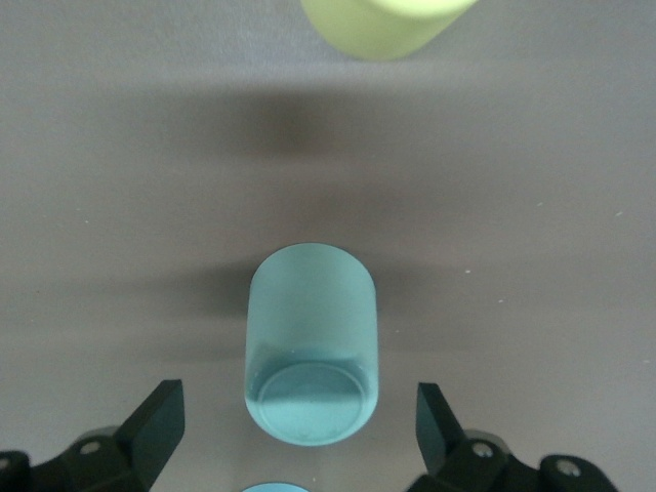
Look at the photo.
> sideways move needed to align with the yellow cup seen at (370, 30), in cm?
right by 2.5
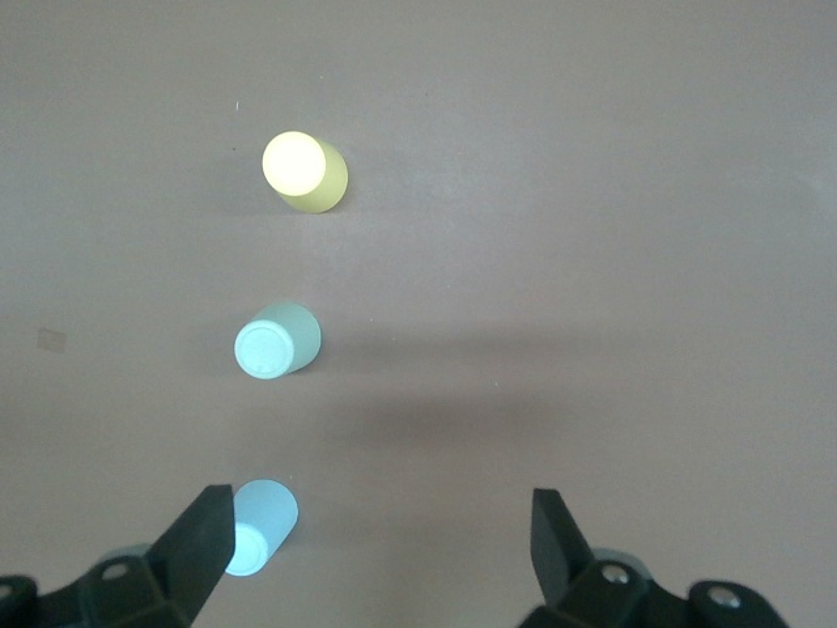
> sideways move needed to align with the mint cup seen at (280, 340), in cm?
left by 11.7
